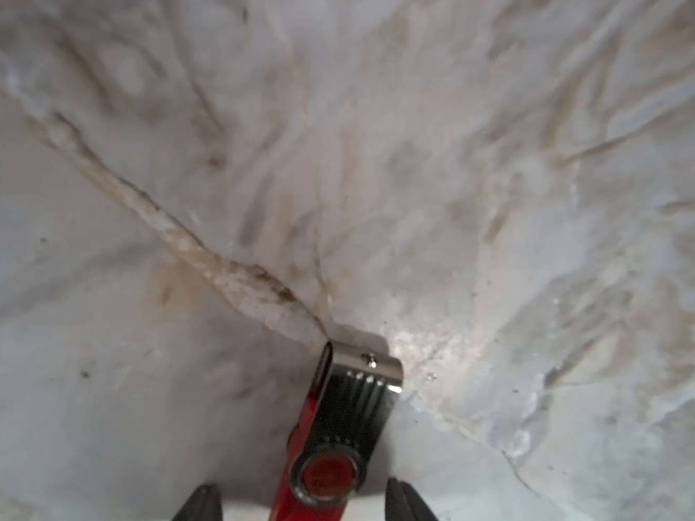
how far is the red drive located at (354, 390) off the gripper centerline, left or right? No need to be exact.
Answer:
1 centimetre to the right
